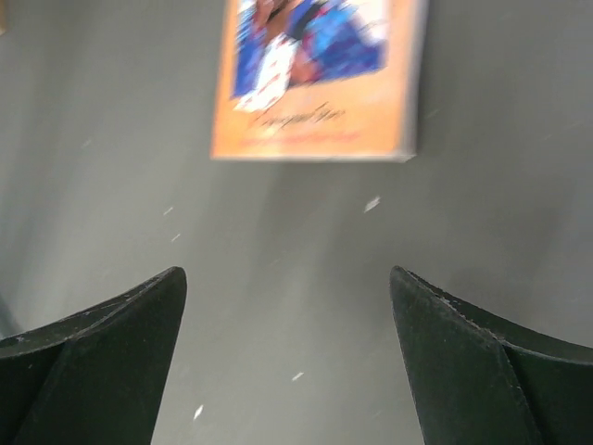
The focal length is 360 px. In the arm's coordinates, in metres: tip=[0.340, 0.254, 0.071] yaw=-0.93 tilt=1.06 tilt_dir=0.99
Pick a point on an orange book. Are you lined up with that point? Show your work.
Orange book: pixel (318, 81)
Spot straight below the gripper: (341, 270)
Offset right in the picture ≈ -0.004 m
Offset up in the picture ≈ 0.099 m
Picture right, in the arm's axes = (cos(yaw), sin(yaw)) = (cos(-0.93), sin(-0.93)) = (0.598, -0.802)
Picture up, in the arm's axes = (-sin(yaw), cos(yaw)) = (0.802, 0.598)
Move = offset right × picture right + offset up × picture up = -0.004 × (0.598, -0.802) + 0.099 × (0.802, 0.598) = (0.077, 0.062) m
Target = tip + move = (0.340, 0.254) + (0.077, 0.062) = (0.417, 0.316) m
Length of the move = √(0.077² + 0.062²) = 0.099 m
Lined up (within 0.02 m)? 0.099 ≥ 0.02, so no
